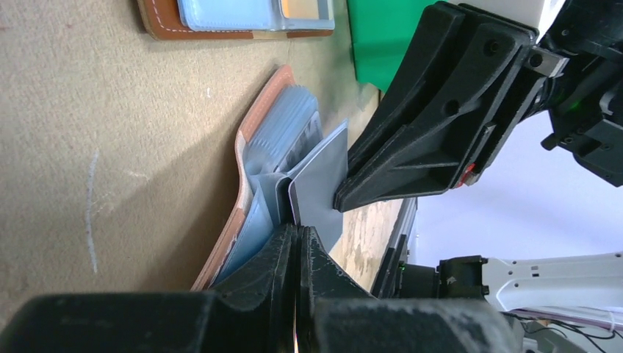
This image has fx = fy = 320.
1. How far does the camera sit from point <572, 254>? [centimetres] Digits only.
66.4
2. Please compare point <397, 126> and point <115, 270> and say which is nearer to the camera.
point <115, 270>
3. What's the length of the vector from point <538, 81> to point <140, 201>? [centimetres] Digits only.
19.3
